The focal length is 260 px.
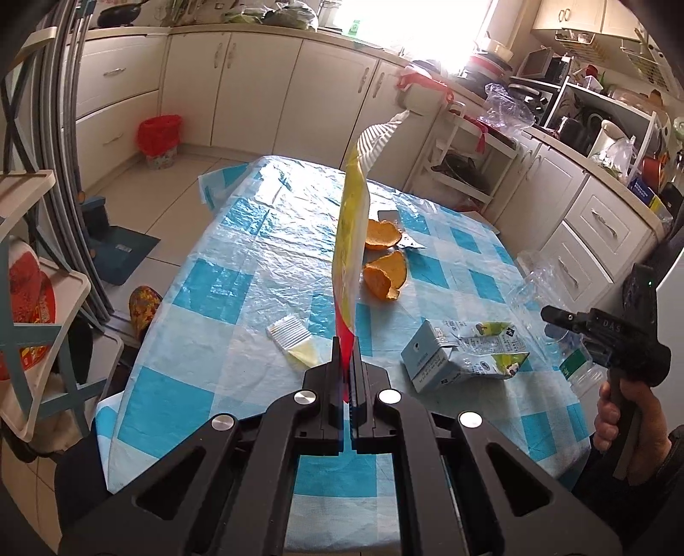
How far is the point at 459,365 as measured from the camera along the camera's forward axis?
16.5 centimetres

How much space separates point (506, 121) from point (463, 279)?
1043 mm

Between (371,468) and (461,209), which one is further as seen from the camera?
(461,209)

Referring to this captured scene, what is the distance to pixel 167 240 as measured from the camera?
0.76 m

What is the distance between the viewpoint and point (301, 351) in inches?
7.55

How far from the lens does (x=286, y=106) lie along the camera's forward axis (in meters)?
1.07

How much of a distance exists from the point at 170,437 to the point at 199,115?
4.858ft

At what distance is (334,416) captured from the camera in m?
0.07

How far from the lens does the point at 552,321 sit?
209 millimetres

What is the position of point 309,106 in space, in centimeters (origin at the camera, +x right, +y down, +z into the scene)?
(-14.9, -82.8, 107.3)

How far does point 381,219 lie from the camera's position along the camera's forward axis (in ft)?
1.16

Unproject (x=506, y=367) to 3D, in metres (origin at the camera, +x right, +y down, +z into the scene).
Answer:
(0.150, 0.080, 0.194)

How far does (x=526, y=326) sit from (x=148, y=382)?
1.415ft

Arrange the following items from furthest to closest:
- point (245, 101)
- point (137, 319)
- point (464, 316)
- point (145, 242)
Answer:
point (245, 101)
point (145, 242)
point (137, 319)
point (464, 316)

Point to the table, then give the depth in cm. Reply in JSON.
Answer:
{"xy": [239, 264], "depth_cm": 23.1}

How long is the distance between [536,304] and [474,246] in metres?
0.15

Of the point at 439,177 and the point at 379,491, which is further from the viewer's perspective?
the point at 439,177

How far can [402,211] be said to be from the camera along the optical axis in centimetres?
41.4

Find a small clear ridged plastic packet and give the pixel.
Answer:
[293, 341]
